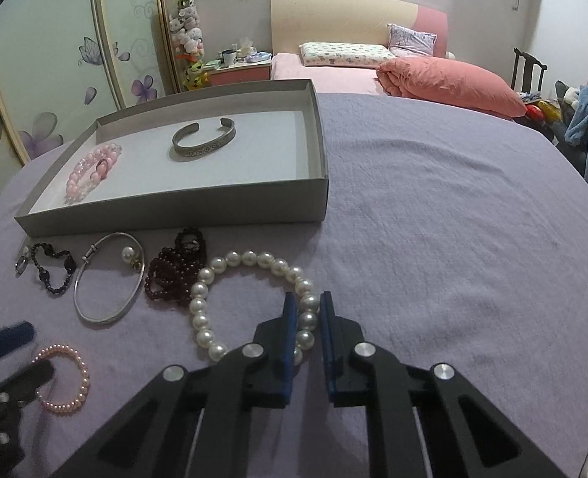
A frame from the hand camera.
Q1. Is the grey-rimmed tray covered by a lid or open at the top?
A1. Open at the top

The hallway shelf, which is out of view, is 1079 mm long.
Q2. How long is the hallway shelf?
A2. 1079 mm

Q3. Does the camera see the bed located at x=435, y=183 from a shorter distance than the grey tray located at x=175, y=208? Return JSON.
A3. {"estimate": false}

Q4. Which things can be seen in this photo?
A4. Beaded and metal bracelets, a pearl string, a grey-rimmed tray, a robot gripper, a bed with pillows and bedding, and a chair.

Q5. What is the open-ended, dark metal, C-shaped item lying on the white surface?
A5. A cuff bracelet

